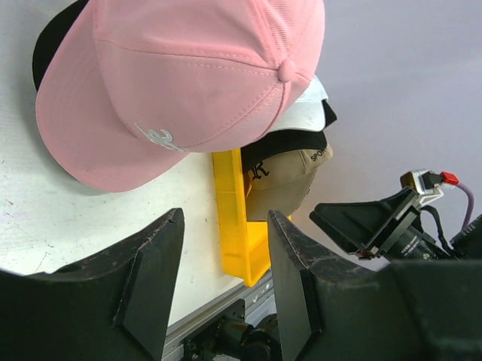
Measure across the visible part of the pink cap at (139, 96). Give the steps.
Actual size ≈ 22.1 cm
Opposite edges: (37, 96), (298, 96)
Size in pixels = 298 − 37 = 261 px
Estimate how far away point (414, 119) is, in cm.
67.1
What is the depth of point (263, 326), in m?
0.505
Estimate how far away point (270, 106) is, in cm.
21.7
